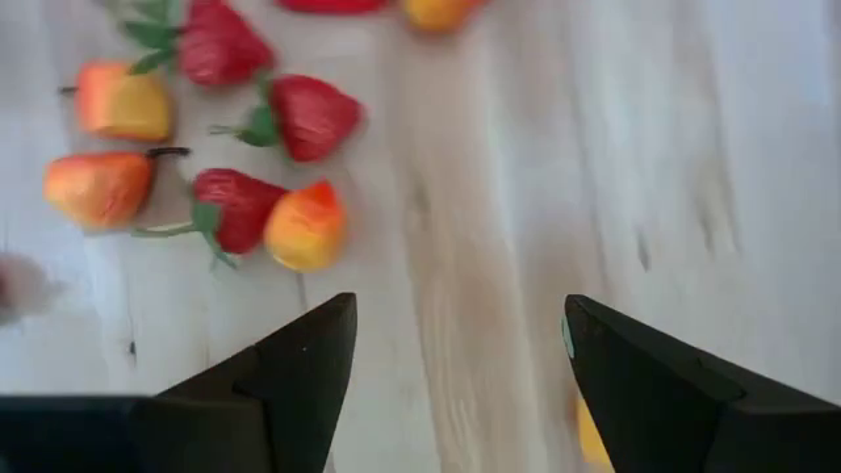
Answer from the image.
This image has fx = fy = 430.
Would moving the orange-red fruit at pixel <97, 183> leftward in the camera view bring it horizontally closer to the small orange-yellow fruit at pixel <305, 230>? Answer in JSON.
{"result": "no"}
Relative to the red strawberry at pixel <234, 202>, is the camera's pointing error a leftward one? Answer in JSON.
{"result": "no"}
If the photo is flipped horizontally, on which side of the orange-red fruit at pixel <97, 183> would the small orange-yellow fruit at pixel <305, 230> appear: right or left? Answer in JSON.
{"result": "left"}
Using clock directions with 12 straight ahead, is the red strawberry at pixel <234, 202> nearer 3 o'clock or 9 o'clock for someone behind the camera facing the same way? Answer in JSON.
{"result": "9 o'clock"}
